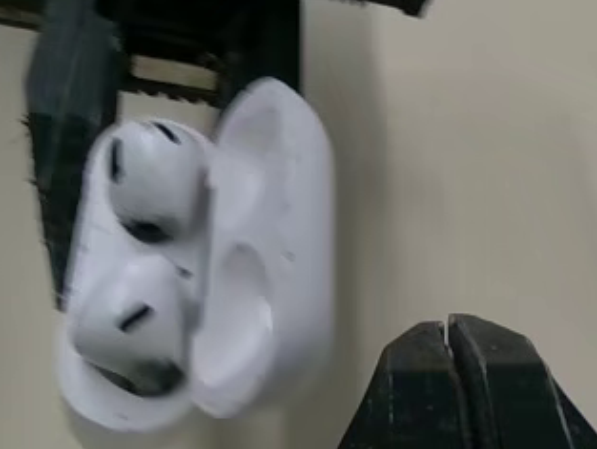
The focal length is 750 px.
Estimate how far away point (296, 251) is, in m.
0.09
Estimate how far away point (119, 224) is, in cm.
10.4
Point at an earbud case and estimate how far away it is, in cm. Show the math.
Position in the image: (258, 270)
Edges: (71, 269), (332, 269)
Apparent size = 332 − 71 = 261 px
Physical size ≈ 3.6 cm
Distance from the camera = focal length × physical size / apparent size = 750 × 3.6 / 261 = 10.3 cm
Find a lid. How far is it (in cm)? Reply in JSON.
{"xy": [262, 342], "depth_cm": 9.0}
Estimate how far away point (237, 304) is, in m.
0.10
